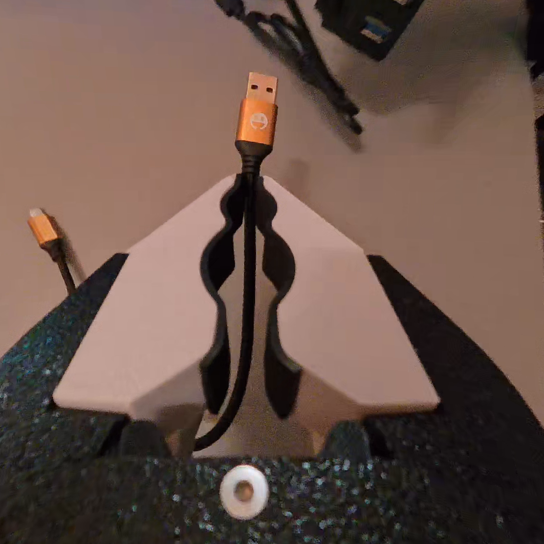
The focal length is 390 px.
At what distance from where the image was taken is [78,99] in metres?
0.241

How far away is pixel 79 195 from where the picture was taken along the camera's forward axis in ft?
0.752

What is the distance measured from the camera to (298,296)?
0.284ft

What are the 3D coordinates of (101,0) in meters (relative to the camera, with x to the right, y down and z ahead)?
(-0.126, -0.201, 0.258)

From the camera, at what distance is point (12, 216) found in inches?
8.75

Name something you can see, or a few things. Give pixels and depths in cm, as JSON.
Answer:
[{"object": "small orange plug", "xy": [42, 230], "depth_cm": 21.1}]

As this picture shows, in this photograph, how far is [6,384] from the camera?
0.220 feet

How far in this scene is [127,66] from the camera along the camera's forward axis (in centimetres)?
25.0

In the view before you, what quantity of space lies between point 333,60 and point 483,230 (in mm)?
154

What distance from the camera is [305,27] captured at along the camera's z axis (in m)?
0.230

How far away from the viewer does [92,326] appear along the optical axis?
0.077 meters

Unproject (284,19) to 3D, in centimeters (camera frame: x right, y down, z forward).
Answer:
(0.9, -18.1, 25.9)
